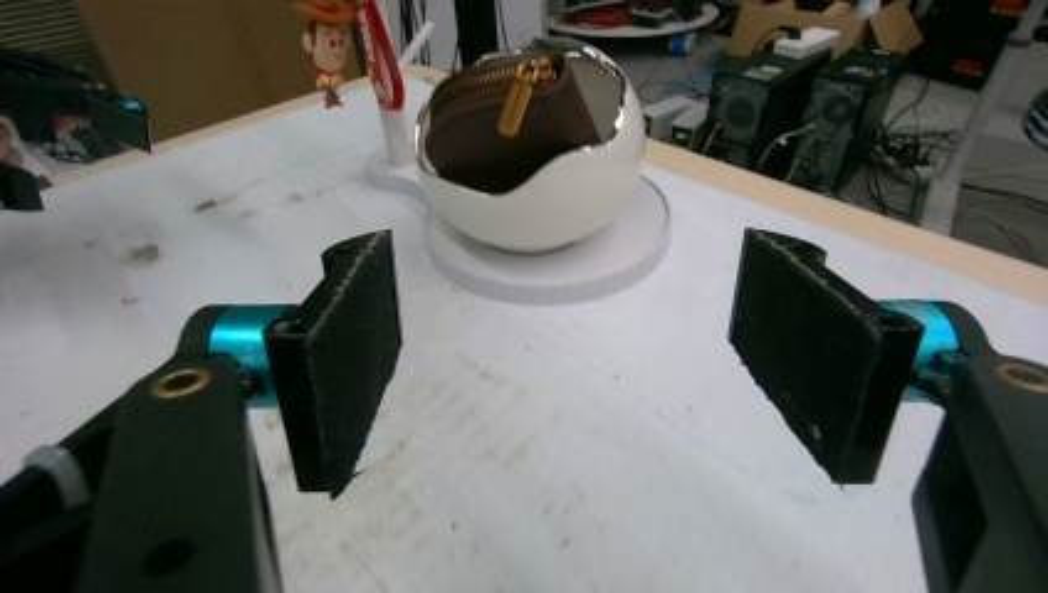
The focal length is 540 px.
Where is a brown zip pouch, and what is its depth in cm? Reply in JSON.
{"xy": [510, 117], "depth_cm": 24.5}
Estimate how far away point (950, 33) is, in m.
2.026
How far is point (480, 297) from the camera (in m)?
0.320
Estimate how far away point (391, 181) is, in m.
0.421
